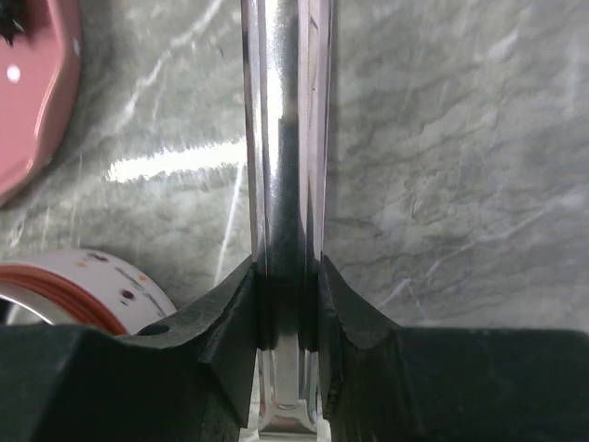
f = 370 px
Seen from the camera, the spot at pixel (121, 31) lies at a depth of 6 inches.
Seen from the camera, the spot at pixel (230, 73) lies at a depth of 6 inches.
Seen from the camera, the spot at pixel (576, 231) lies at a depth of 6 inches.
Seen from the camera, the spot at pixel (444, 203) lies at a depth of 6 inches.
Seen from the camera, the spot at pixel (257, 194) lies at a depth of 5 inches.
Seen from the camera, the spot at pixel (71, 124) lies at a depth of 7 inches.
